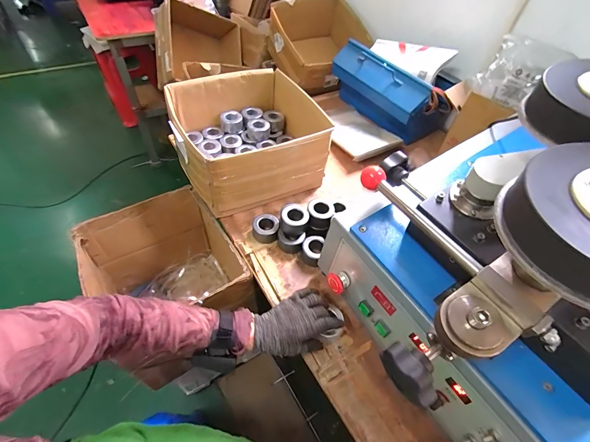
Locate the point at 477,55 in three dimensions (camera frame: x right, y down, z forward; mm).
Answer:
(535, -485, 872)

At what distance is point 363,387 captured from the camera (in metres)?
0.502

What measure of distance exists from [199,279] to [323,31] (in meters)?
1.156

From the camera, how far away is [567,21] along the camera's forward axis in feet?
2.227

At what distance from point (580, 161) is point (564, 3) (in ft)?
2.375

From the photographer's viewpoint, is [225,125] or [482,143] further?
[225,125]

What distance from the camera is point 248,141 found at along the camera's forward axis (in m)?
0.845

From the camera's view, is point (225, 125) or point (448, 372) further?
point (225, 125)

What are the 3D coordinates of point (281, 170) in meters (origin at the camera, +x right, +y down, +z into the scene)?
(-0.032, -0.115, 0.680)

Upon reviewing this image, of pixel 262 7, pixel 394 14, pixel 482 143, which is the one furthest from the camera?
pixel 262 7

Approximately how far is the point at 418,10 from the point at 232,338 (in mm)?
1210

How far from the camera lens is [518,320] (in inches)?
10.86

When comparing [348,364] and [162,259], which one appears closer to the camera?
[348,364]

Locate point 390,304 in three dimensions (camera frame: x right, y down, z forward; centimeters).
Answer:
(14.8, 12.9, 46.2)

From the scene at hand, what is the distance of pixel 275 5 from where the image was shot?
3.669 feet

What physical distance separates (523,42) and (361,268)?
67.5 cm

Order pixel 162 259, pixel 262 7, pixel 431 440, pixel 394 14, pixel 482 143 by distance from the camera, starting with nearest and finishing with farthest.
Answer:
pixel 431 440, pixel 482 143, pixel 162 259, pixel 394 14, pixel 262 7

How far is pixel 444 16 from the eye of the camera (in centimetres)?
93.9

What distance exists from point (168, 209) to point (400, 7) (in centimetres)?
112.4

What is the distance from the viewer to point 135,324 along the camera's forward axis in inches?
15.18

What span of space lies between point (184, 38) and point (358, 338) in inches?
57.79

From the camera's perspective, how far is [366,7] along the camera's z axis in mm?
1315

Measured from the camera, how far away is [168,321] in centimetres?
41.7
